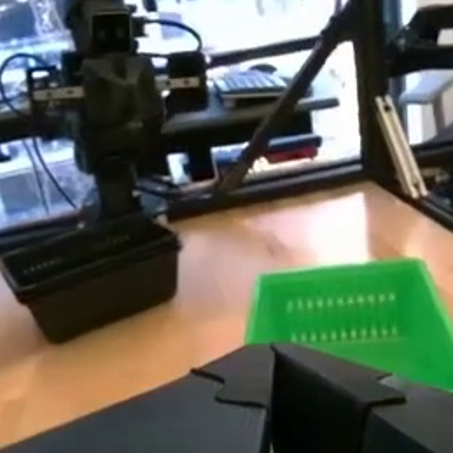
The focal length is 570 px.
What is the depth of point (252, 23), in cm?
325.0
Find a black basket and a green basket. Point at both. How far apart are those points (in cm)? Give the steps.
Black basket: pixel (95, 275), depth ~ 51.0 cm
Green basket: pixel (362, 312), depth ~ 40.7 cm
Offset across the image ~ 21.6 cm
Depth offset = 51.0 - 40.7 = 10.3 cm
Straight-line distance = sqrt(offset across the image**2 + depth offset**2) = sqrt(21.6**2 + 10.3**2) = 23.9 cm
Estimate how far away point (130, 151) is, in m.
0.746
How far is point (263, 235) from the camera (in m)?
0.703
